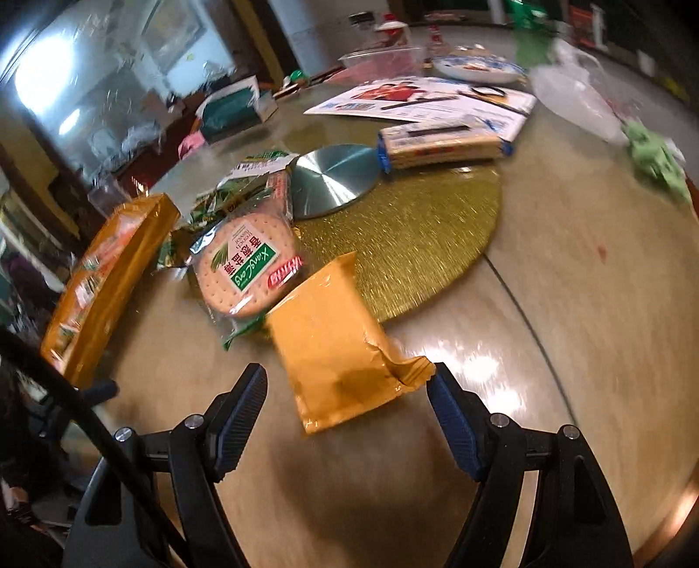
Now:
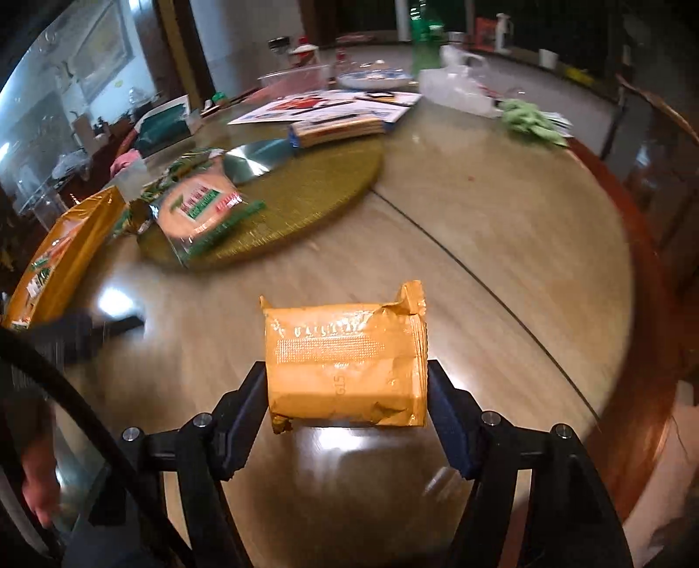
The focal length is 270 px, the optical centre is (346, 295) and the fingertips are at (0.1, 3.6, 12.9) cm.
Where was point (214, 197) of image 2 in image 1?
[268, 259]
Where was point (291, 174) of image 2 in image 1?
[379, 210]
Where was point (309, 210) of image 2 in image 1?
[404, 285]
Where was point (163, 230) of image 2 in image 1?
[201, 292]
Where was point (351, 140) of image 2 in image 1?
[458, 164]
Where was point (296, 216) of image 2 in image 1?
[387, 294]
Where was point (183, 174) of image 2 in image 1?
[232, 208]
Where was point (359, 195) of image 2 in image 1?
[470, 266]
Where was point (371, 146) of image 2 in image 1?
[485, 175]
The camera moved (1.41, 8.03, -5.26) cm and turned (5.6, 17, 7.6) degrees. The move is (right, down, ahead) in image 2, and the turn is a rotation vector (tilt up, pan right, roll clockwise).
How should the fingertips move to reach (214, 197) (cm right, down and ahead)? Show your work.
In image 1: (268, 259)
Lens distortion: too large to triangulate
Depth: about 19.1 cm
Right of the camera: about -10.7 cm
Down from the camera: about -8.0 cm
From the fingertips = (right, down, depth) - fingertips = (-10.7, -8.0, 19.1) - (0.1, 3.6, 12.9) = (-10.8, -11.6, 6.2) cm
If I closed now, would that point be between the fingertips? no
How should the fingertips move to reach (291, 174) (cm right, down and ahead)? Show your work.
In image 1: (379, 210)
Lens distortion: too large to triangulate
Depth: about 25.0 cm
Right of the camera: about -5.5 cm
Down from the camera: about -12.3 cm
From the fingertips = (right, down, depth) - fingertips = (-5.5, -12.3, 25.0) - (0.1, 3.6, 12.9) = (-5.6, -15.9, 12.1) cm
If I closed now, would that point be between the fingertips? no
